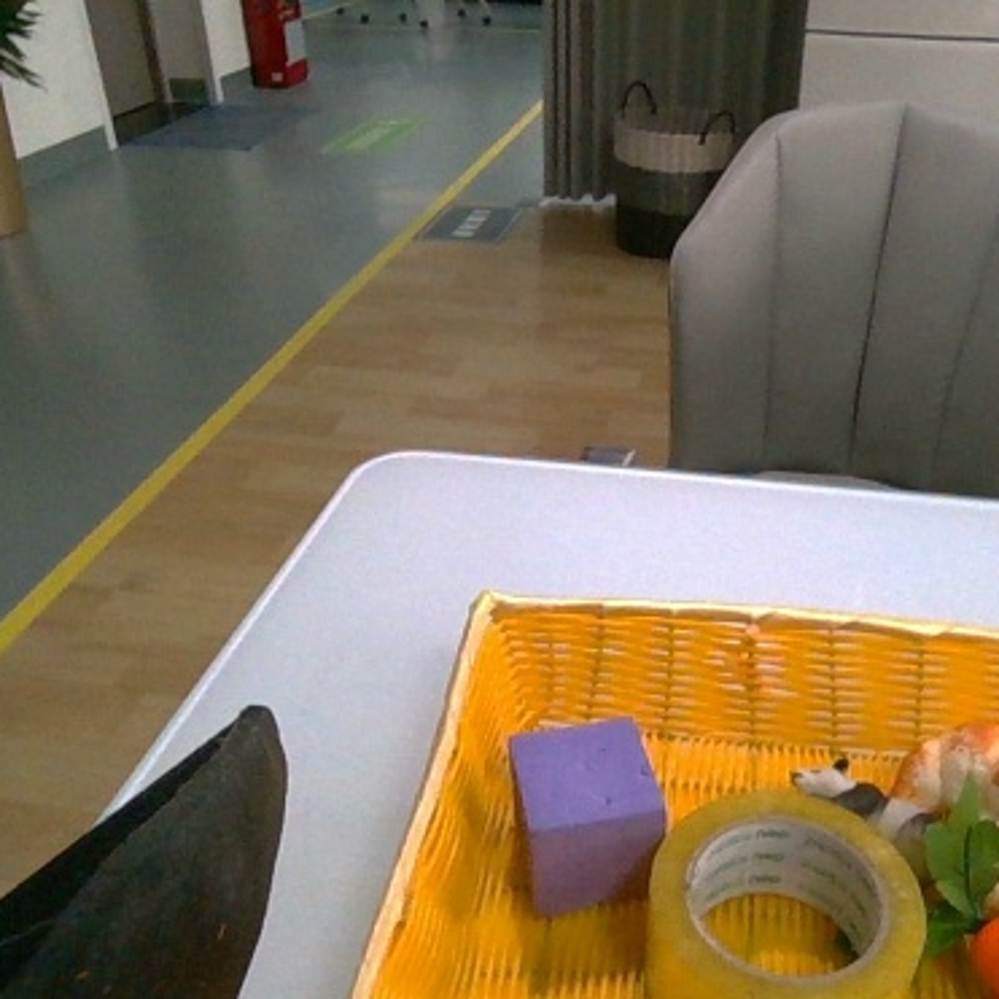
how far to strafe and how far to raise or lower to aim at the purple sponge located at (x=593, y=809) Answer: Left by 14 millimetres; down by 254 millimetres
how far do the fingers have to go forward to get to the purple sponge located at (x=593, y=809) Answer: 248 millimetres
